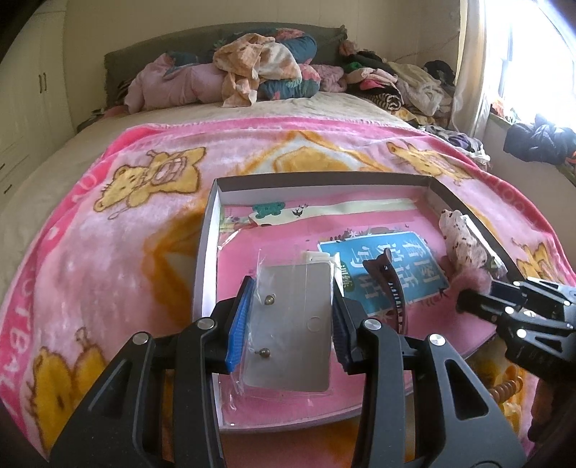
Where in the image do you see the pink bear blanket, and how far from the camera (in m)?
(108, 230), 0.210 m

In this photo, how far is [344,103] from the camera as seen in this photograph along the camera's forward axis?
37.17 inches

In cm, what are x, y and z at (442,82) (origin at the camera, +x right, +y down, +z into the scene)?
(132.8, -125.2, 123.2)

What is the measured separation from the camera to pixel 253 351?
0.288 feet

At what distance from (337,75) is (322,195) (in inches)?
57.96

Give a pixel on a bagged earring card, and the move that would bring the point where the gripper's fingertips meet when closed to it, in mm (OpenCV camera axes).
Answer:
(293, 324), offset (3, 8, -37)

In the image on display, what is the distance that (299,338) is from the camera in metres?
0.09

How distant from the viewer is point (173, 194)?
27.0cm

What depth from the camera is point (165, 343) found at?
0.223ft

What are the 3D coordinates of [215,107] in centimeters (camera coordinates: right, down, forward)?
(-30.7, -51.6, 80.7)

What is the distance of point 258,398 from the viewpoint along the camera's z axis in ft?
0.35

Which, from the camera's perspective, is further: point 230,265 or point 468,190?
point 468,190

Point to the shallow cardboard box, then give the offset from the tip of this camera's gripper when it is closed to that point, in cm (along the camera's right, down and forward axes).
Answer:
[211, 230], offset (-6.6, -3.3, 5.5)

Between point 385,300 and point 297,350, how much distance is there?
0.353ft

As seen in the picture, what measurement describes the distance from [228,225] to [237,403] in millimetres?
168

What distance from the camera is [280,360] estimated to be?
85 mm

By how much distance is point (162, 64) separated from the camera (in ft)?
3.66

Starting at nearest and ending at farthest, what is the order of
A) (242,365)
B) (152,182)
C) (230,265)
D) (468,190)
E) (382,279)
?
1. (242,365)
2. (382,279)
3. (230,265)
4. (152,182)
5. (468,190)

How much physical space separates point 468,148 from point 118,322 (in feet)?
5.43

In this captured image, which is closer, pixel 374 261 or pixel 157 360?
pixel 157 360
